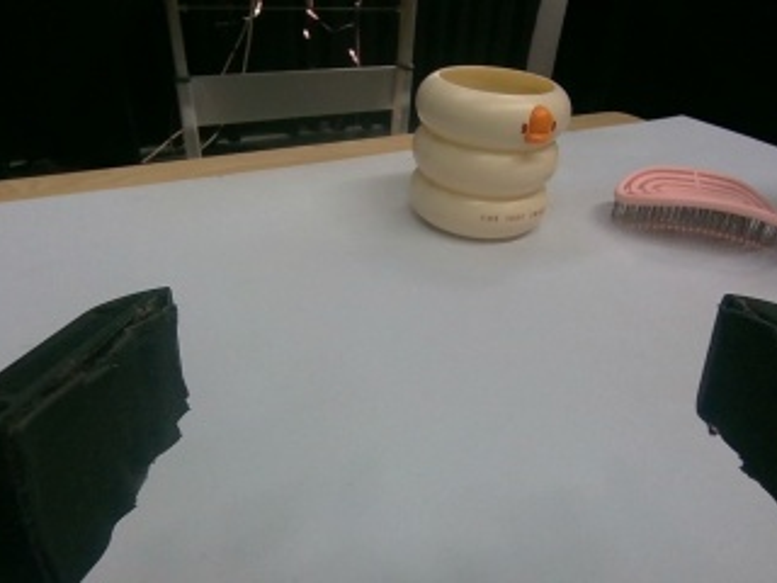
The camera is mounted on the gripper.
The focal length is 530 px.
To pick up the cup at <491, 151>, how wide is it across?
96 mm
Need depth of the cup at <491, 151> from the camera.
333 mm
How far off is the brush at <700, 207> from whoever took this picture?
378 mm
